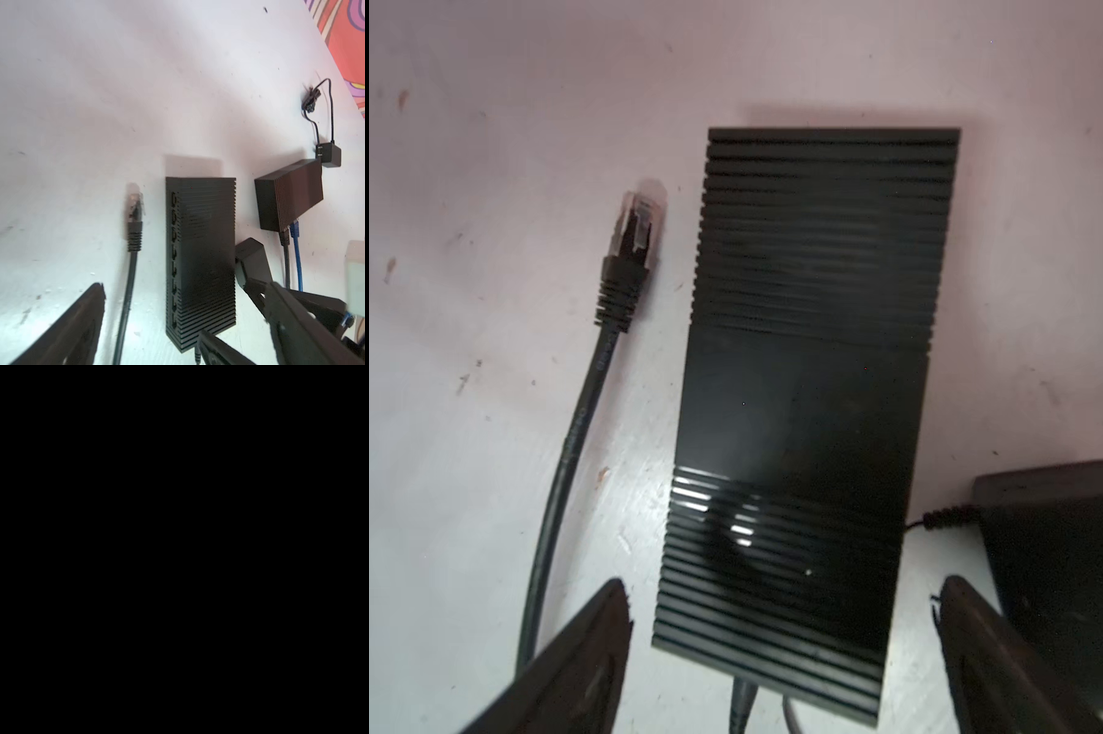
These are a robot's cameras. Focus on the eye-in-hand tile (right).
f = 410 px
State the distance between the gripper fingertips and the ribbed black switch box at (812, 406). (Unit: meters)
0.044 m
